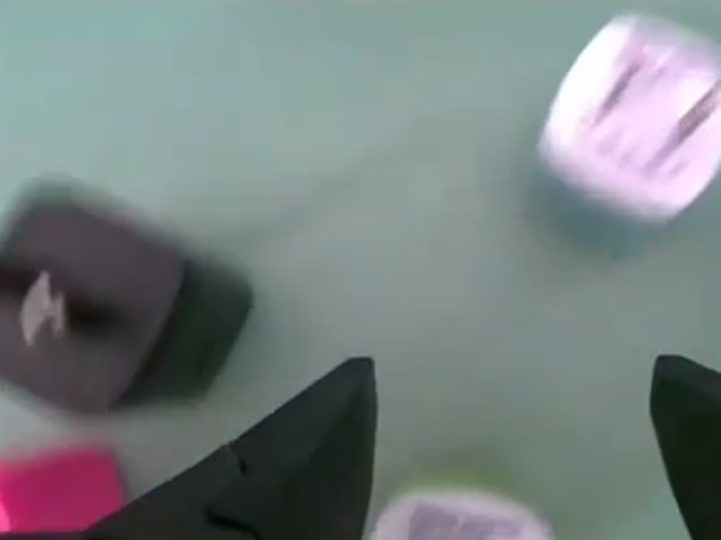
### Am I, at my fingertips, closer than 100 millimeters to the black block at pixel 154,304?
Yes.

